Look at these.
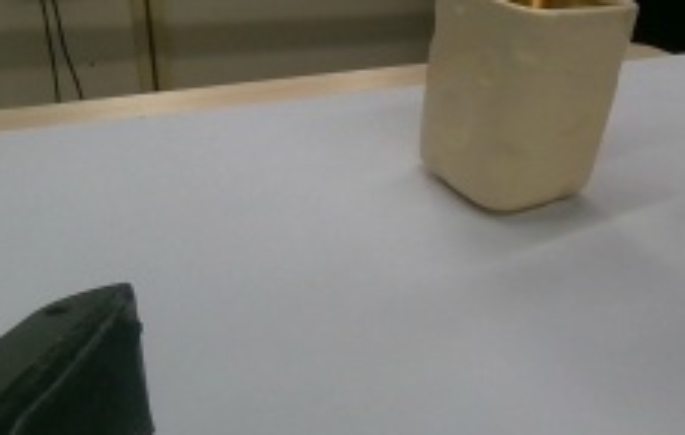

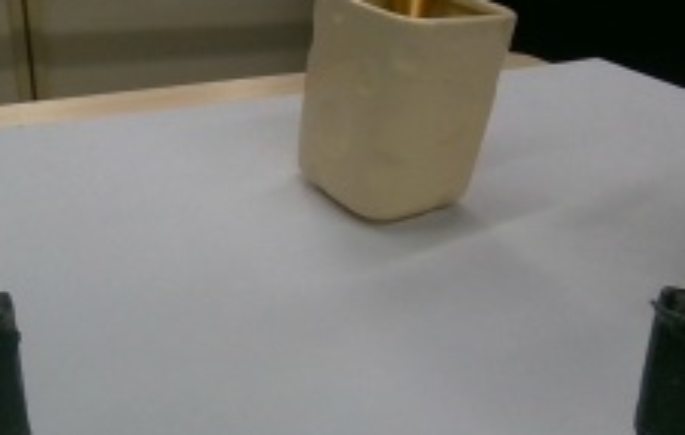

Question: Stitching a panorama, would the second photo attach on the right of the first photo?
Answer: yes

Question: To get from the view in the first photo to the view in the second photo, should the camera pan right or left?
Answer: right

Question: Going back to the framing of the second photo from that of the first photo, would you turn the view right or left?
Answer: right

